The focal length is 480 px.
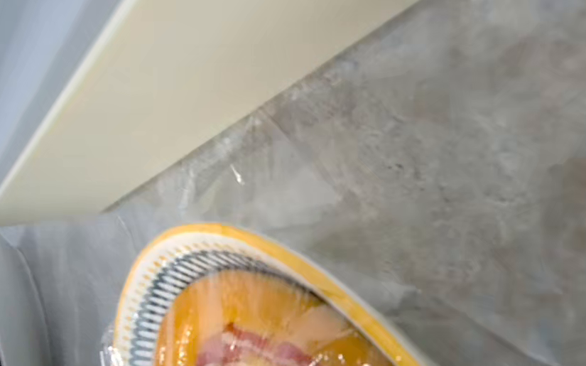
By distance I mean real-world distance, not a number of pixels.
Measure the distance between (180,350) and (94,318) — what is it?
0.633ft

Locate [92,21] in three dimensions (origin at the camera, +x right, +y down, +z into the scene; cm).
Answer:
(-3.6, -2.7, 10.3)

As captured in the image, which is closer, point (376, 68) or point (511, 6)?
point (511, 6)

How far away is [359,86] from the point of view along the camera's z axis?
12.8 cm

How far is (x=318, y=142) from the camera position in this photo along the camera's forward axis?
142mm

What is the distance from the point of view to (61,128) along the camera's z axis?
0.15 meters

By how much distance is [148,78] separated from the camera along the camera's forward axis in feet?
0.41

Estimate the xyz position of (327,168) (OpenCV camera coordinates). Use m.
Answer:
(0.010, -0.003, 0.140)

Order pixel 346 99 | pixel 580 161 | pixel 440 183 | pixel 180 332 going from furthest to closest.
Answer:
pixel 180 332 → pixel 346 99 → pixel 440 183 → pixel 580 161

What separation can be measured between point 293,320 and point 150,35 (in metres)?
0.06

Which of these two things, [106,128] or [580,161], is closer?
[580,161]

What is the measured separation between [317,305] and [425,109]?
0.05 meters

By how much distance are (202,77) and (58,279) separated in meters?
0.31

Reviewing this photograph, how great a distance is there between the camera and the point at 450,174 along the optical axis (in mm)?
107

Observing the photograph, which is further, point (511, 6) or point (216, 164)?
point (216, 164)

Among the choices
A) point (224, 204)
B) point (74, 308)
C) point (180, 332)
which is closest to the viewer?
point (180, 332)

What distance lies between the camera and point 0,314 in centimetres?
38.9

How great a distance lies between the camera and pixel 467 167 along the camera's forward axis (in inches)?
4.07

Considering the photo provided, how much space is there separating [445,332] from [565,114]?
0.05 m

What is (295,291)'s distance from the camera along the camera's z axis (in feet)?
0.38

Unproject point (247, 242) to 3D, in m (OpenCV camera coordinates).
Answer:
(-0.011, 0.014, 0.121)

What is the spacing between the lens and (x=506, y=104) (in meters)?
0.10
